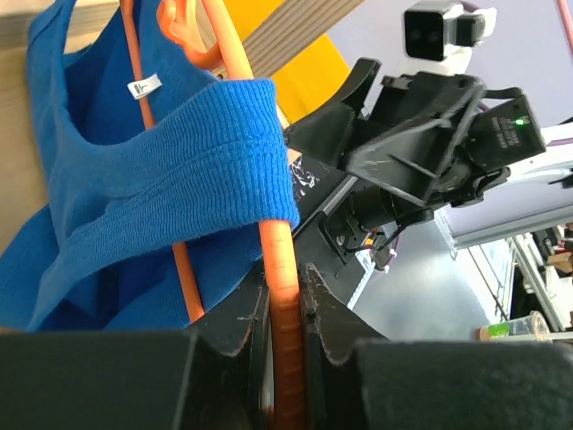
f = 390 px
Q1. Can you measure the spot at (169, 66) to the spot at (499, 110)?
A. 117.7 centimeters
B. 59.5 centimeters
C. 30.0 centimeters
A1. C

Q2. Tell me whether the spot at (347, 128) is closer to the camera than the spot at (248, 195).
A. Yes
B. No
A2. B

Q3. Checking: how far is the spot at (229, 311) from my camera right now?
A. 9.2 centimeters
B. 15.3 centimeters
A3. A

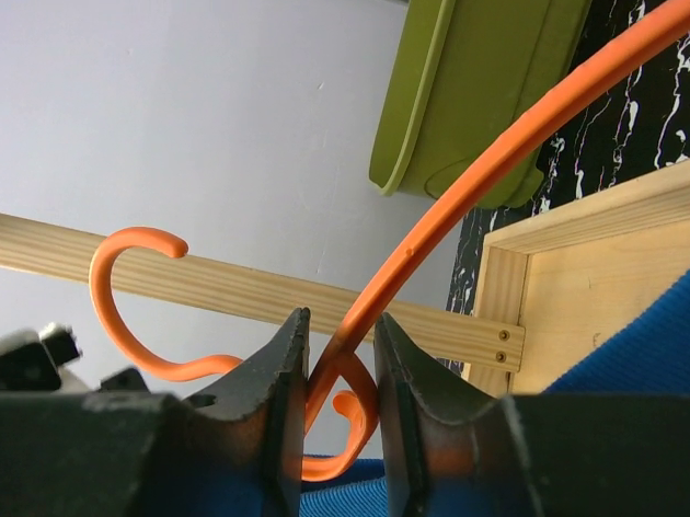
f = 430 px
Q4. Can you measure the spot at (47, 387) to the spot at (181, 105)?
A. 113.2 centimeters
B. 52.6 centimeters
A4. B

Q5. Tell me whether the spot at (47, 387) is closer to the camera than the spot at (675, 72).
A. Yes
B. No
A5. A

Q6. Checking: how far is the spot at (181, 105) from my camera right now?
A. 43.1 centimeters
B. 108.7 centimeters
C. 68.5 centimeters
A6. C

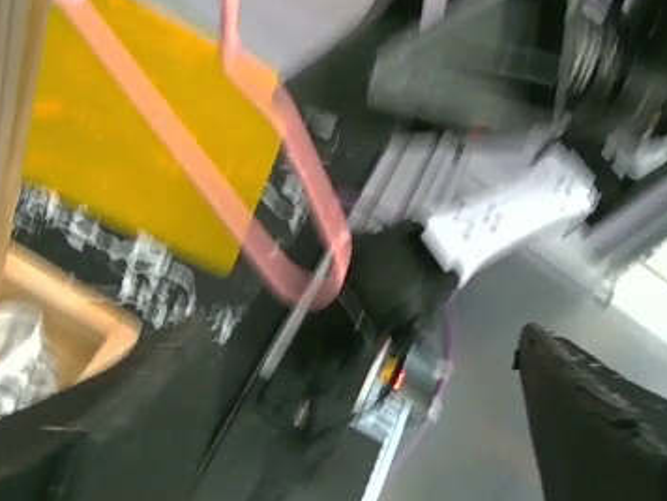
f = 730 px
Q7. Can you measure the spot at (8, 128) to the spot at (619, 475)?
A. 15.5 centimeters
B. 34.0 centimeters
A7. B

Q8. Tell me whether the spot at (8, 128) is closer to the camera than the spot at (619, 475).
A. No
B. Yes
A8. A

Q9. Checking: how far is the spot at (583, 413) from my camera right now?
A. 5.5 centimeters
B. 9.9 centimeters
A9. B

